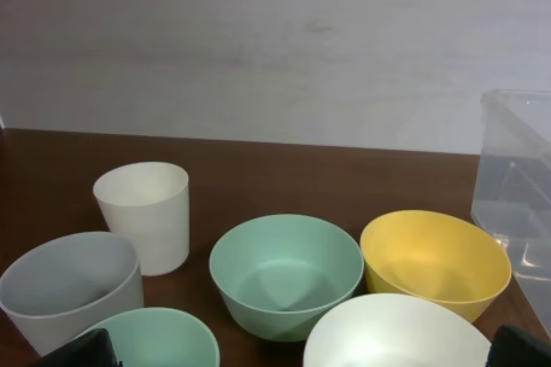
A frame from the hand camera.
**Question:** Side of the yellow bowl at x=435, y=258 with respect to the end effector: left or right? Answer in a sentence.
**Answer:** To center on the yellow bowl at x=435, y=258, the arm must translate right.

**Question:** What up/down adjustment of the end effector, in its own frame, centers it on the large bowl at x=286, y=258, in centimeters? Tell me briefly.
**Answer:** Move 13.3 cm down.

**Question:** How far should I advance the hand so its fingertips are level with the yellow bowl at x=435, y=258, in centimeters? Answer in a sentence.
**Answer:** For the fingertips to be even with the yellow bowl at x=435, y=258, the arm must advance 24.4 cm.

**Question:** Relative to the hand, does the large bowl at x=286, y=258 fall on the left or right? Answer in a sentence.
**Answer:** From the hand's current position, the large bowl at x=286, y=258 is to the left.

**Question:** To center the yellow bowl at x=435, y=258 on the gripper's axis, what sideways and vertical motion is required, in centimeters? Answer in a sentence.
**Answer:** Move the gripper 12.3 cm to the right and 13.4 cm down.

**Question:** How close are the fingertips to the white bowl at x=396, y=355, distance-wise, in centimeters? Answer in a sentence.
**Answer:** The straight-line distance between the gripper tips and the white bowl at x=396, y=355 is 20.5 cm.

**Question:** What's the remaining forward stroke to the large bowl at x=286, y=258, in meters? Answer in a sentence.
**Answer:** To be level with the large bowl at x=286, y=258, the gripper must still advance 0.243 m.

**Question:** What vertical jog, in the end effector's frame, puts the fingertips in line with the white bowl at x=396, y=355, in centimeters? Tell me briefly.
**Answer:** The gripper should go 14.3 cm down.

